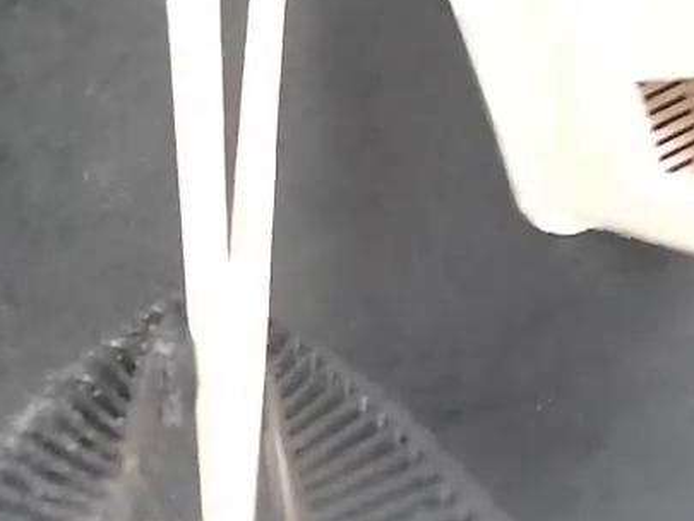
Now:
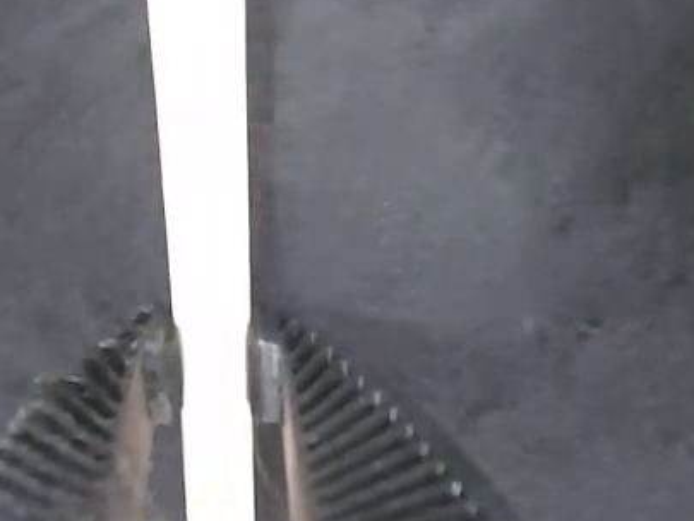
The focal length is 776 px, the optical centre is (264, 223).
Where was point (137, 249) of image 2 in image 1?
[41, 261]
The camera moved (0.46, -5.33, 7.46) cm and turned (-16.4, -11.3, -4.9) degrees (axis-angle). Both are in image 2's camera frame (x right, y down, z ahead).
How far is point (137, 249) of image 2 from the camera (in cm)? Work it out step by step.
Match in image 1: (41, 261)
Lens distortion: small
Without the rotation = (41, 261) rotated by (16.4, 11.3, 4.9) degrees = (204, 25)
Disparity in y = 25 - 249 = -224 px
Pixels from centre = 25 - 223 = -198 px
Depth = (focal length * move down - pixels from centre * move ahead) / disparity = (776 * (-5.33) - (-198) * 7.46) / (-224) = (-4136.08 - (-1477.08)) / (-224) = -2659 / (-224) = 11.9 cm
